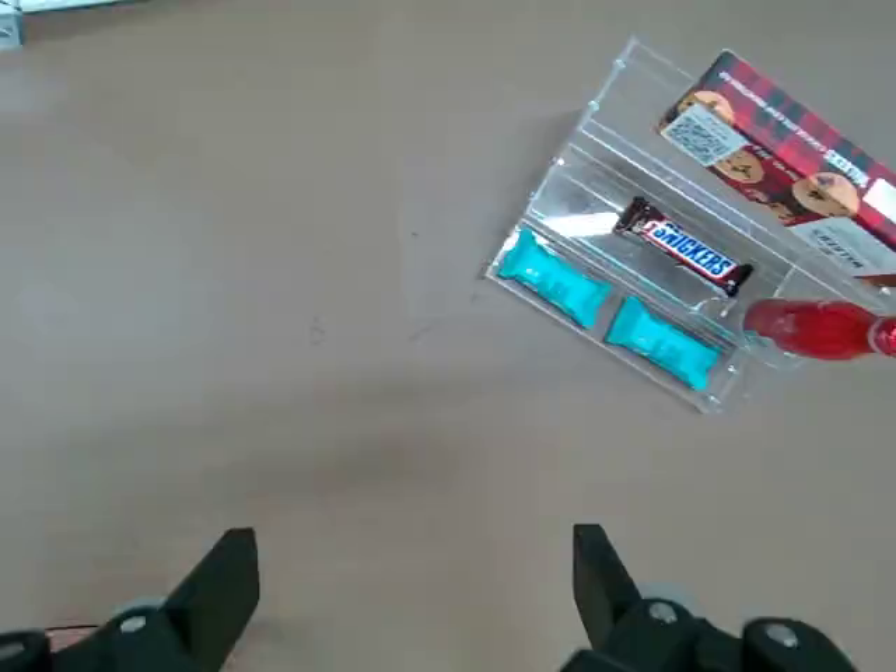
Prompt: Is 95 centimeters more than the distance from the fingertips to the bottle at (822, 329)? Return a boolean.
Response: True

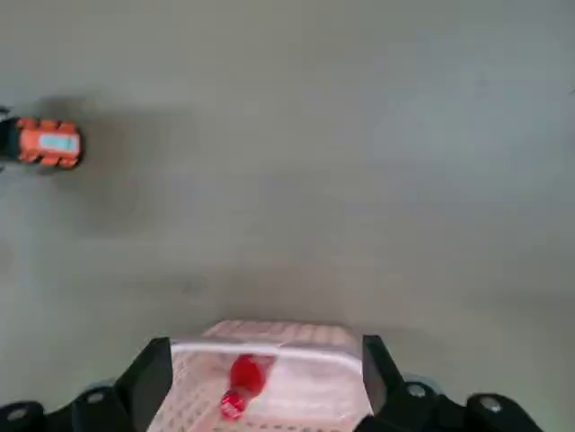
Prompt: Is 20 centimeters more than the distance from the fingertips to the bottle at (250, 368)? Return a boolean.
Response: False

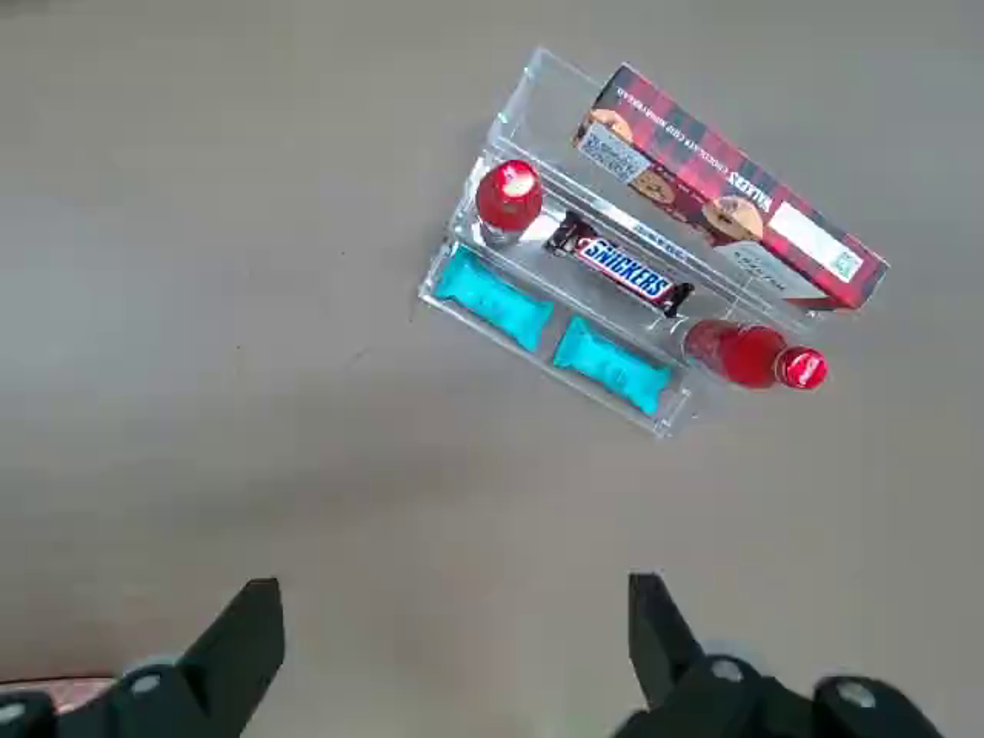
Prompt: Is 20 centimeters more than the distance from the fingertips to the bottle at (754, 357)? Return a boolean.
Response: False

